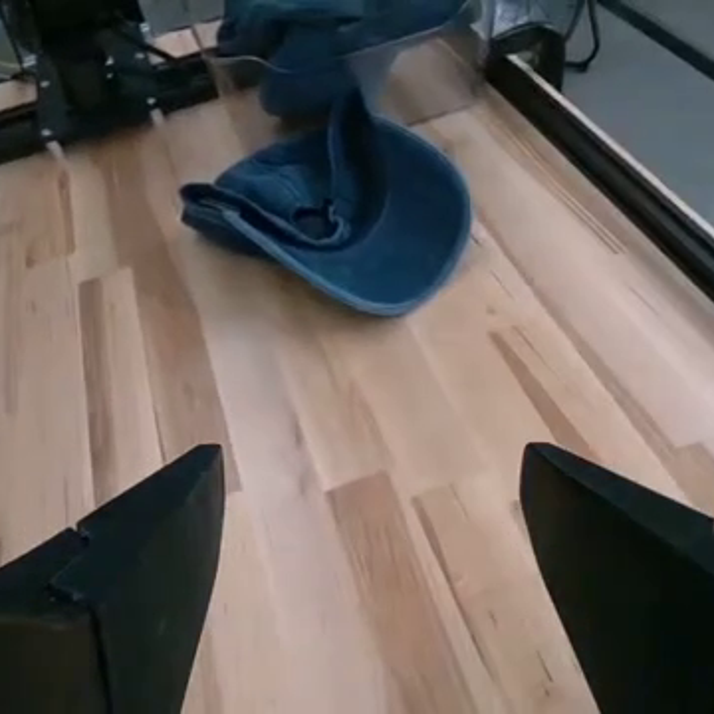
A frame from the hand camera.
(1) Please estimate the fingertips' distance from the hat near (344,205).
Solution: Roughly 16.3 inches.
